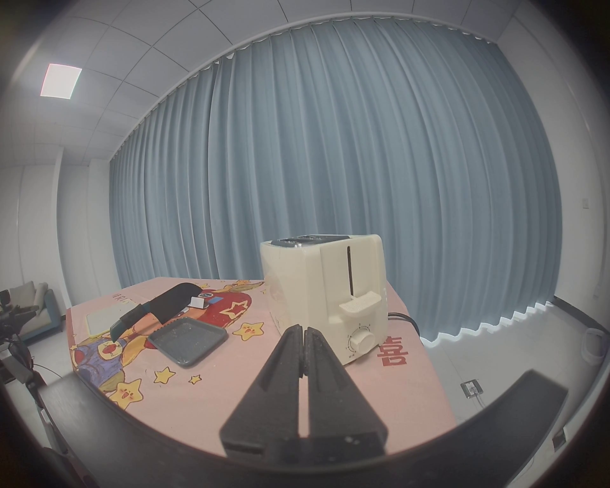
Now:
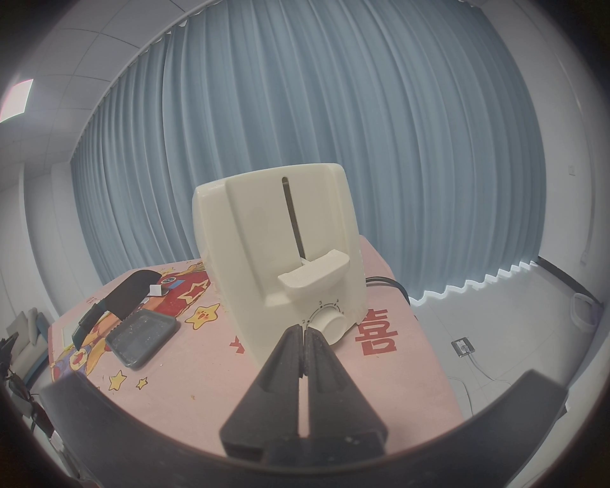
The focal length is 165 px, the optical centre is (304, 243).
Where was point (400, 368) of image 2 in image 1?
[408, 375]
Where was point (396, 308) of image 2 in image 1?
[408, 336]
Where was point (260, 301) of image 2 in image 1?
[326, 319]
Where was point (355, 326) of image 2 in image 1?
[378, 346]
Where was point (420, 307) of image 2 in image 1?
[433, 348]
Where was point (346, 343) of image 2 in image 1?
[371, 357]
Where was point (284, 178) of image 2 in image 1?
[348, 247]
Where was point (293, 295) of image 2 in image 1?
[344, 318]
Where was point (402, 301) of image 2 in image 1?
[413, 332]
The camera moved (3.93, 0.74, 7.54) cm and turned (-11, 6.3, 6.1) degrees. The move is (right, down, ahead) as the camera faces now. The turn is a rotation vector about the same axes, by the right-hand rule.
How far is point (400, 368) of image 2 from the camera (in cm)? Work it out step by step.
Same point in image 1: (408, 375)
Lens distortion: too large to triangulate
Estimated depth ≈ 10.7 cm
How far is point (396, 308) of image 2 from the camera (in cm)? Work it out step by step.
Same point in image 1: (408, 336)
Lens distortion: too large to triangulate
Estimated depth ≈ 17.3 cm
